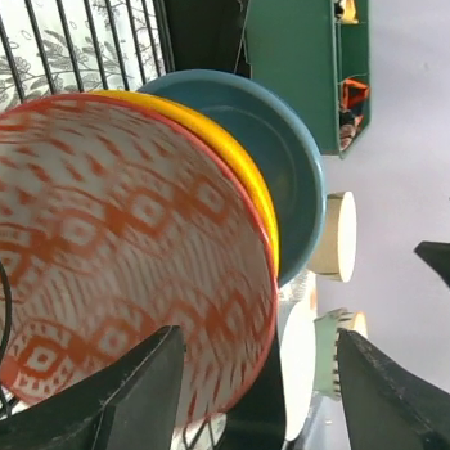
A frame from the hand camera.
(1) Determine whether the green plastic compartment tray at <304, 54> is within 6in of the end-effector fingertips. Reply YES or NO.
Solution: NO
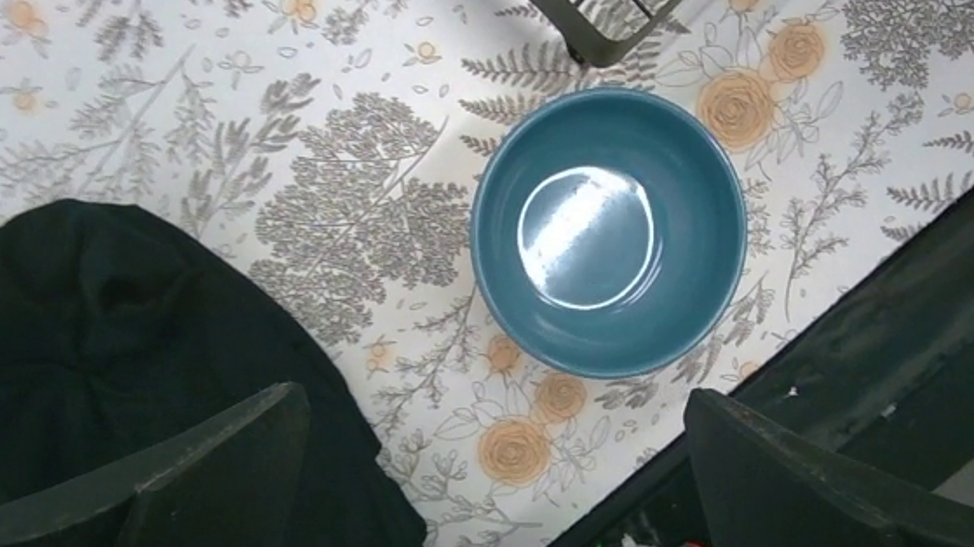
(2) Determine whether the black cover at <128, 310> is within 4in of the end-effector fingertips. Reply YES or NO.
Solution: NO
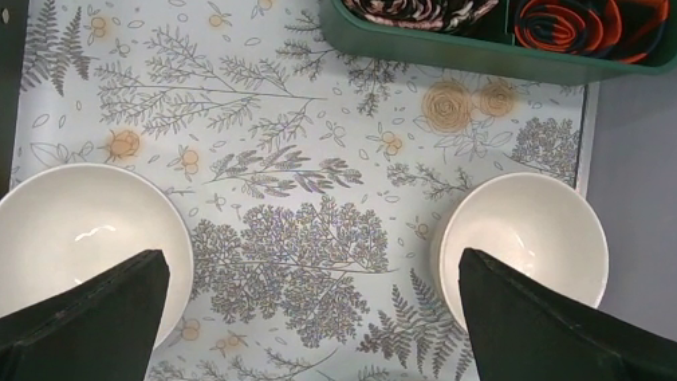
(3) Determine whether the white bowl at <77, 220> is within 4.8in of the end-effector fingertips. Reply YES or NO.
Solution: NO
